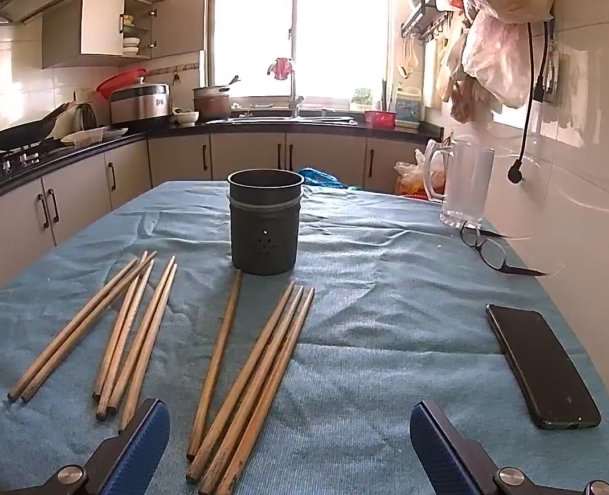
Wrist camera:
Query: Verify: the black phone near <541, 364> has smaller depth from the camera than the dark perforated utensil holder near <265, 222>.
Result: Yes
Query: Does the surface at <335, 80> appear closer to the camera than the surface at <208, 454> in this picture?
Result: No
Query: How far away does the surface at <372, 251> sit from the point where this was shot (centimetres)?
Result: Around 45.4 cm
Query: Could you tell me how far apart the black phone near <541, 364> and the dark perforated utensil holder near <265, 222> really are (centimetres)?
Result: Around 30.0 cm
